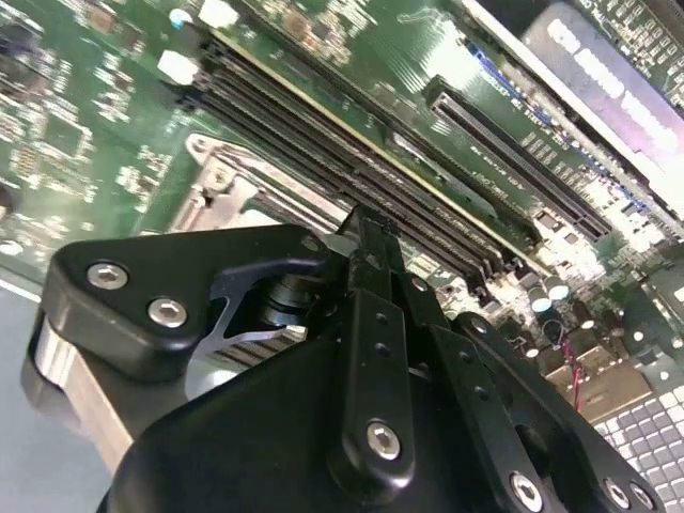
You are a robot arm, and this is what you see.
Looking through the camera, the surface at (369, 105) is about 15.0cm away.
A straight line from the surface at (232, 370) to the surface at (369, 105) would be 17.1cm long.
The distance between the camera and the surface at (502, 50) comes out to 7.9cm.
In this image, the depth of the surface at (232, 370) is roughly 24.7cm.
The surface at (97, 157) sits 17.0cm from the camera.
The surface at (533, 49) lies at a distance from the surface at (97, 157) of about 16.4cm.
The depth of the surface at (332, 164) exceeds that of the surface at (533, 49) by 9.0cm.
